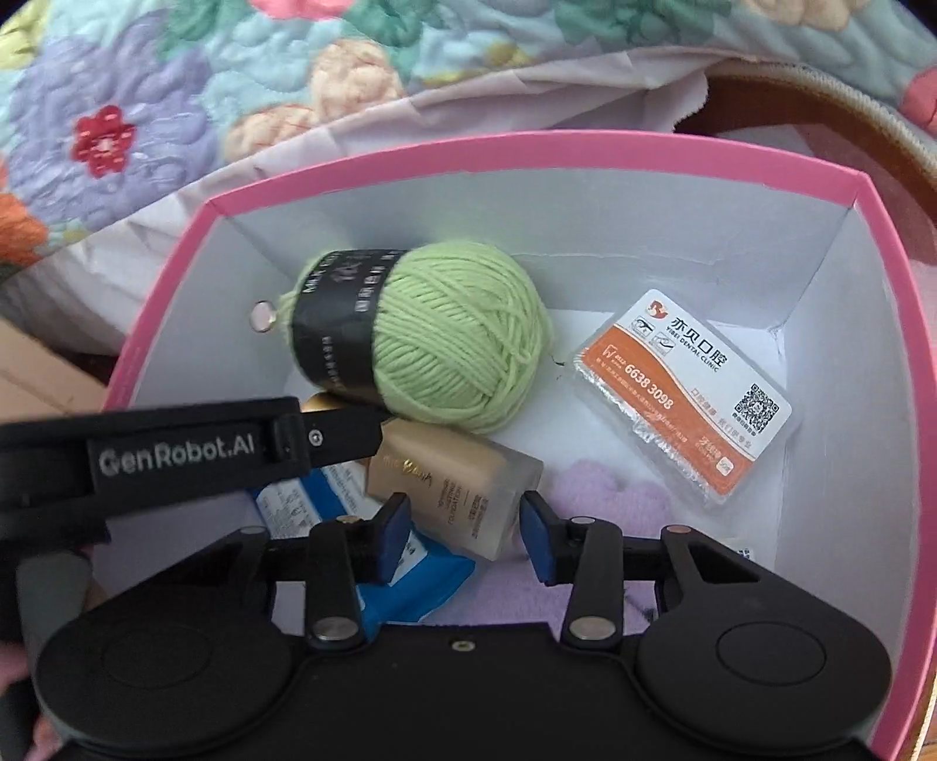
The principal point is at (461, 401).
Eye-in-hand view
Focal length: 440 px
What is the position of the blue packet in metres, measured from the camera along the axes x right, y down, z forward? (-0.012, 0.067, 0.162)
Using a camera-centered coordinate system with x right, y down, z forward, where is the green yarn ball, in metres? (0.001, -0.025, 0.153)
